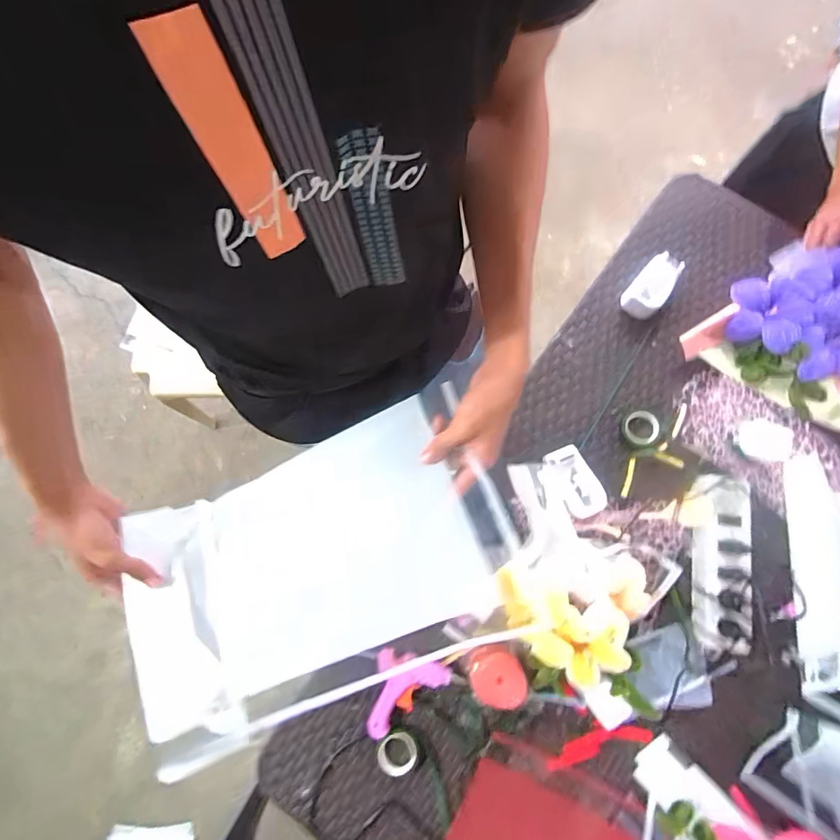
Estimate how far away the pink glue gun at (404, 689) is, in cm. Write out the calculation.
Endpoints: (384, 648), (383, 738)
Actual size: about 13.3 cm
Apparent size = sqrt((384 - 383)^2 + (738 - 648)^2) = 90 px
Focal length: about 430 px
Depth = focal length * actual size / apparent size = 430 * 13.3 / 90 = 63.5 cm
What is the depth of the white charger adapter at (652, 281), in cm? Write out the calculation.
Endpoints: (675, 259), (629, 316)
Actual size: about 12.1 cm
Apparent size = sqrt((675 - 629)^2 + (316 - 259)^2) = 73 px
Depth = focal length * actual size / apparent size = 430 * 12.1 / 73 = 71.3 cm
